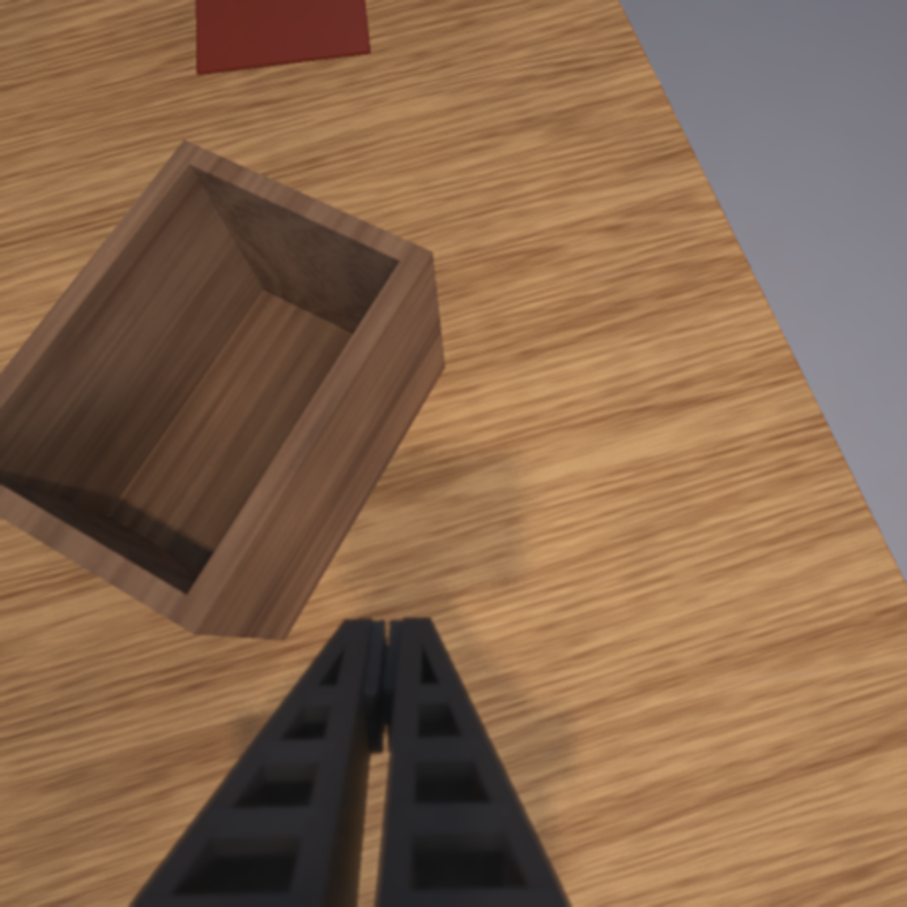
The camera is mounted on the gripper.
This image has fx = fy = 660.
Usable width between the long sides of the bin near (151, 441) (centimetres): 7 centimeters
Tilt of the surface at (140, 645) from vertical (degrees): 90°
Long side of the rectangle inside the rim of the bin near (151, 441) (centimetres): 10 centimeters
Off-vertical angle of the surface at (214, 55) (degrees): 90°
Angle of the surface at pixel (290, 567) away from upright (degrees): 0°
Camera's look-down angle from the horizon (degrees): 73°
